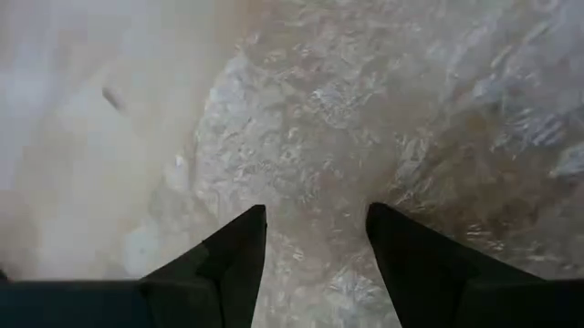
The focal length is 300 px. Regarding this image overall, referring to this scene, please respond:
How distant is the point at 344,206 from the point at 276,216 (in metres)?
0.030

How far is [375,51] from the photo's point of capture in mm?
102

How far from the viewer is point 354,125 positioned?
109 mm

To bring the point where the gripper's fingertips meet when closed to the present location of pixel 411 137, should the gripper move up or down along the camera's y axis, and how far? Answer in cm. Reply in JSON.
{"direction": "up", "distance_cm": 2.9}

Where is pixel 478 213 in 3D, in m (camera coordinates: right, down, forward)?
(0.061, 0.016, 0.098)

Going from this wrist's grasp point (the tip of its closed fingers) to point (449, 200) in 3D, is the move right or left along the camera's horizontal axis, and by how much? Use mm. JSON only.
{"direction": "right", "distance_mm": 43}

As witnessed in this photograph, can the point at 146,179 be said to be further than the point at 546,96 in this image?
Yes

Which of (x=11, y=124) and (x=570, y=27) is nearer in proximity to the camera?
(x=570, y=27)

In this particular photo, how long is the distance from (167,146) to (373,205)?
0.330 ft

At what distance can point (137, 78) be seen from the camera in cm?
14.4

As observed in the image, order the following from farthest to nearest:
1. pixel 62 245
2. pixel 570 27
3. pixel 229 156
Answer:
pixel 62 245, pixel 229 156, pixel 570 27

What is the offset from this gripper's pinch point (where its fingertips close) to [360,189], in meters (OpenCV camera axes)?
(0.015, -0.011, 0.002)

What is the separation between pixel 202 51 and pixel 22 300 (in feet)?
0.377

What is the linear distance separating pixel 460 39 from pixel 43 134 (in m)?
0.225

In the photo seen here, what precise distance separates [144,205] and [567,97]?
17.8cm

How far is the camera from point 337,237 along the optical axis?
4.65 inches

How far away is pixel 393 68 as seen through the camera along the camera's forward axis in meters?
0.101

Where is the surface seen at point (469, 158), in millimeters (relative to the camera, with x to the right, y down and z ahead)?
(58, -3, 97)

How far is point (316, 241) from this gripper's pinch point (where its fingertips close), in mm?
17

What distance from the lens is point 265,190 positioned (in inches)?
4.99

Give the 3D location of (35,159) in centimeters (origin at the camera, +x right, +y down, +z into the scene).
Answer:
(-16.6, -0.5, 18.7)

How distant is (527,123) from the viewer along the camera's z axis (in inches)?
3.51

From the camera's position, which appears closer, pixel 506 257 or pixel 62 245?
pixel 506 257

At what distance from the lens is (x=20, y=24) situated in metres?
0.171

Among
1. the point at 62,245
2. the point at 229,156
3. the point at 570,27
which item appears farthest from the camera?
the point at 62,245

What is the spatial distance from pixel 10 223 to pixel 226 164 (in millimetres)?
194

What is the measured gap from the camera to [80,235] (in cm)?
18.1
